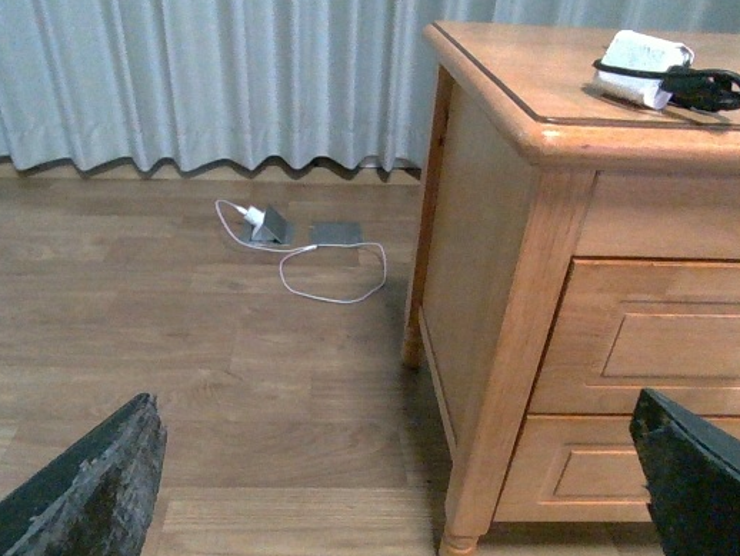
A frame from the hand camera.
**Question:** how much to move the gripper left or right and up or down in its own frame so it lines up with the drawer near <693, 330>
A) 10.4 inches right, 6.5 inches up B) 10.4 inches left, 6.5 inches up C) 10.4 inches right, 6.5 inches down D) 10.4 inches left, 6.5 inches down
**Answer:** C

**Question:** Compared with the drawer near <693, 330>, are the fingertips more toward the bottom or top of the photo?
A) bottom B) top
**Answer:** A

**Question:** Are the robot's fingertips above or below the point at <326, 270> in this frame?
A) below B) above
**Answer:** A

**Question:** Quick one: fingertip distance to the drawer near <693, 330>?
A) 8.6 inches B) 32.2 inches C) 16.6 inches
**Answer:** C

